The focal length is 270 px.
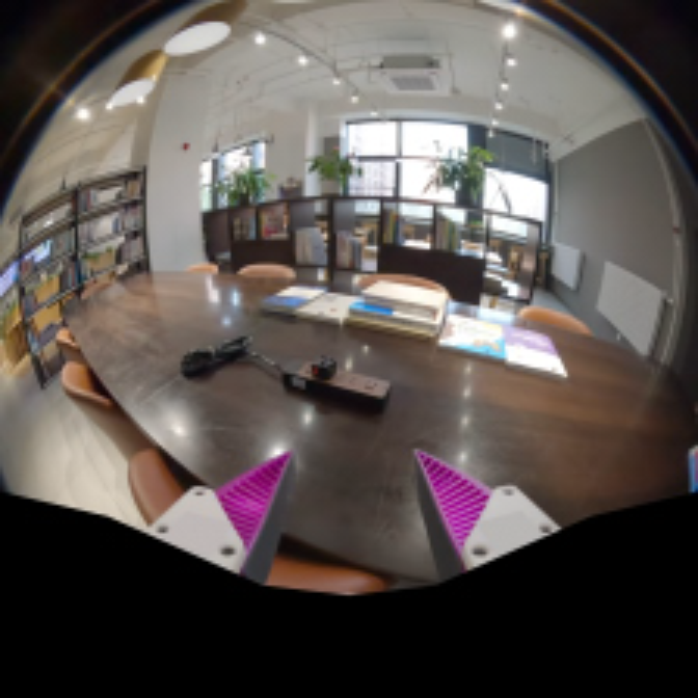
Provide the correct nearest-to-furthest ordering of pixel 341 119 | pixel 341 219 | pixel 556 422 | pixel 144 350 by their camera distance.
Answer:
pixel 556 422
pixel 144 350
pixel 341 219
pixel 341 119

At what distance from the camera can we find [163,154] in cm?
243.5

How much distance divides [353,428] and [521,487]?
301 millimetres

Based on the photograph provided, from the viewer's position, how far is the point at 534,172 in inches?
154.63

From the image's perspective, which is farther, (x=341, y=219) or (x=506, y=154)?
(x=506, y=154)

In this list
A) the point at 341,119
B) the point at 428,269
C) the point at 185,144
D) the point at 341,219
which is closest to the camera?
the point at 428,269

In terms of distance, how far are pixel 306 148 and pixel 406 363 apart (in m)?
6.707

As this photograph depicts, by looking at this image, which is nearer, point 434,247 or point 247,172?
point 434,247

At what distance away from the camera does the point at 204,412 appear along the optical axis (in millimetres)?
460

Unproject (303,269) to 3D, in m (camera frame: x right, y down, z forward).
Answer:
(-0.424, -0.728, 2.432)

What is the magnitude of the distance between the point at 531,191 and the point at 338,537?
6725mm

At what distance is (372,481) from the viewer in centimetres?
35.2

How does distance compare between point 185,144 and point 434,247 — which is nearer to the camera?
point 434,247

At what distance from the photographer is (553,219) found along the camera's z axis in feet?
13.832

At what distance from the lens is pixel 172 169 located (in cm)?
273.6

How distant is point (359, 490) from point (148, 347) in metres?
0.757

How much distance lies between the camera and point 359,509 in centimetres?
31.1

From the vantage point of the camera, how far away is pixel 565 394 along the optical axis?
505 millimetres

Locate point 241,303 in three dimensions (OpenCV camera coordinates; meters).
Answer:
(-0.420, -0.173, 0.995)

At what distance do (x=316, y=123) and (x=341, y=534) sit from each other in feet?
25.111

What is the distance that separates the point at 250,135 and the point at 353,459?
758.8 centimetres

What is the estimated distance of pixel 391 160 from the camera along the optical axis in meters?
5.276

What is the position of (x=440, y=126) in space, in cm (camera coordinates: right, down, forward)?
(210.5, -511.8, 438.0)
